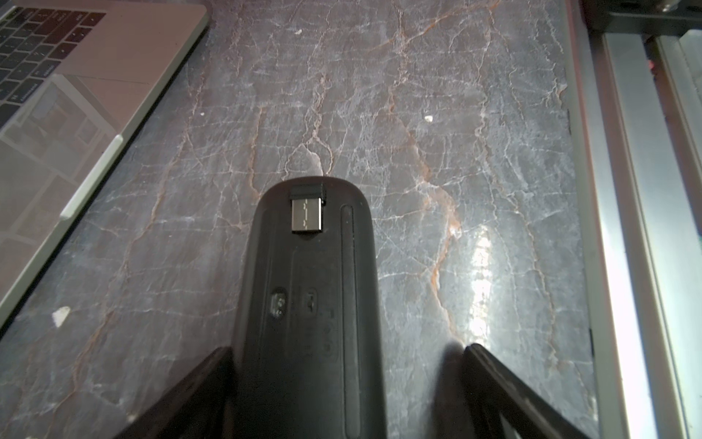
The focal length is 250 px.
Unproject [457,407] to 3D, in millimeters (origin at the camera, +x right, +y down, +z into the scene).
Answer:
(41, 67, 93)

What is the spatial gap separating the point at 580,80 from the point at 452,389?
0.591ft

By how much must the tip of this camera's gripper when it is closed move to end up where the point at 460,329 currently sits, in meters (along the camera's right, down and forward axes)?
(0.047, -0.007, 0.008)

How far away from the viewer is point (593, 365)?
0.311 feet

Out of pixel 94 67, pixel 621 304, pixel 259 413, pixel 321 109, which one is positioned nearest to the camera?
pixel 259 413

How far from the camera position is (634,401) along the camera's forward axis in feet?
0.294

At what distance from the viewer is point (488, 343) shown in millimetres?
100

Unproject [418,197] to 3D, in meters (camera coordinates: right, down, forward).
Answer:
(0.036, -0.010, 0.128)

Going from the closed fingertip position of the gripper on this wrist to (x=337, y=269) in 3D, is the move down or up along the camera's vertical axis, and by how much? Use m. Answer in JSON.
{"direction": "up", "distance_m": 0.032}

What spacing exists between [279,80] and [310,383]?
171mm

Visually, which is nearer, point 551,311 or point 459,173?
point 551,311

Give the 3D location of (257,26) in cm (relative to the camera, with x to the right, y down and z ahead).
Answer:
(-7.3, -14.4, 19.8)

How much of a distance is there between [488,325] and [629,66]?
0.579ft

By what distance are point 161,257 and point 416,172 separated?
0.461 ft

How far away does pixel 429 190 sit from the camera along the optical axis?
129 millimetres

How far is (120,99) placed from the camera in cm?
16.6

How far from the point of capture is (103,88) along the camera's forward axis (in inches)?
6.77

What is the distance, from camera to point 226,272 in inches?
4.77

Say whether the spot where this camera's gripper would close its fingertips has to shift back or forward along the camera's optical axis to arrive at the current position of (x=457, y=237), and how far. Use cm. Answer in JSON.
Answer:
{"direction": "forward", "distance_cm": 2.3}

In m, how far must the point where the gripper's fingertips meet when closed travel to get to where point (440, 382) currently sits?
0.037

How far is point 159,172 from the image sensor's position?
0.149 metres

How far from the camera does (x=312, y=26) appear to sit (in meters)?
0.192

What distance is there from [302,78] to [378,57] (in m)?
0.055

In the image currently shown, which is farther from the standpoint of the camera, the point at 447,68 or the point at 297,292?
the point at 447,68

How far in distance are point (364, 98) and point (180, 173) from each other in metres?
0.121

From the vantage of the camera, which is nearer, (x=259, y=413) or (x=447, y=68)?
(x=259, y=413)

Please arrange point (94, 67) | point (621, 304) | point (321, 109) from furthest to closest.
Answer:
point (94, 67) → point (321, 109) → point (621, 304)
